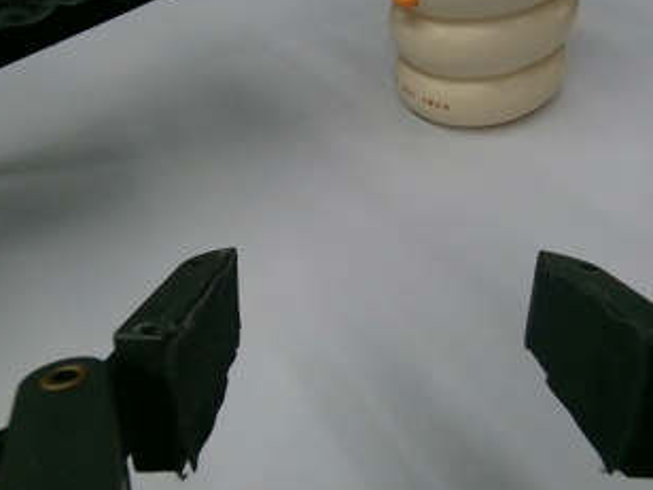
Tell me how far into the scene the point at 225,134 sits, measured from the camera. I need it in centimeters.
32.7

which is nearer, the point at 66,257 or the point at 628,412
point at 628,412

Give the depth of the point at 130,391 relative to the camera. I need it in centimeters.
6.9

